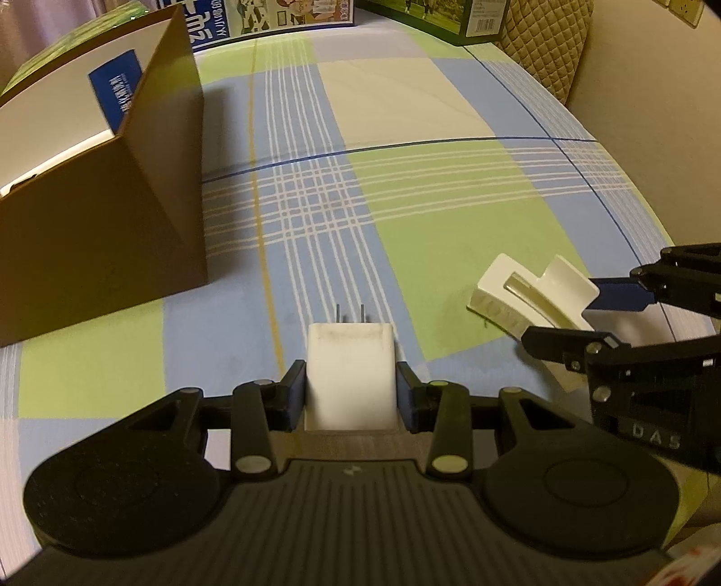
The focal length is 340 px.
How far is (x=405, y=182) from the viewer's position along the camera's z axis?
0.24m

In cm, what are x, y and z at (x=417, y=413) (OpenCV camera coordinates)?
(2.1, 4.0, 9.9)

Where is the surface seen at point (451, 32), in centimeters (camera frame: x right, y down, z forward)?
(14.5, -37.0, 37.1)

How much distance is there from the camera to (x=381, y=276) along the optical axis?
0.20m

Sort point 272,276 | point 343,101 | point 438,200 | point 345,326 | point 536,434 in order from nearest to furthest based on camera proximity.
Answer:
point 536,434 → point 345,326 → point 272,276 → point 438,200 → point 343,101

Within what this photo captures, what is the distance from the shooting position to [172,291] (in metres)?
0.19

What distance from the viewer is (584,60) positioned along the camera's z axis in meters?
0.59

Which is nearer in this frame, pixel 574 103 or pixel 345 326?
pixel 345 326

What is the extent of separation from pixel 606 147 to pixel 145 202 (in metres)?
1.01

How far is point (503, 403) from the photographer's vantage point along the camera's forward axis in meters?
0.08

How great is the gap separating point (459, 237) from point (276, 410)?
172 millimetres

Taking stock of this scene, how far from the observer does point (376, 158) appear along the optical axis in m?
0.26

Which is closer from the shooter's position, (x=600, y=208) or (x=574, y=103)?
(x=600, y=208)

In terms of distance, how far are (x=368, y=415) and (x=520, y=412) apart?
0.07 meters

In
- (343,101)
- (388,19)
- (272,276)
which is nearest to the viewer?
(272,276)

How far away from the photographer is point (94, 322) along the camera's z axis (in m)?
0.18

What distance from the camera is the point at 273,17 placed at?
361 mm

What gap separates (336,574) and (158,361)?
0.586ft

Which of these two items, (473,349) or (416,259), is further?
(416,259)

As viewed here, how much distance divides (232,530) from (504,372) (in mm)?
172

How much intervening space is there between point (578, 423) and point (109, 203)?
185 mm

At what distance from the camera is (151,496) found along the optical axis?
0.145 ft

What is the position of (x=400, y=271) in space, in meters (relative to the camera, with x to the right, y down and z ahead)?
(0.030, -0.009, 0.207)
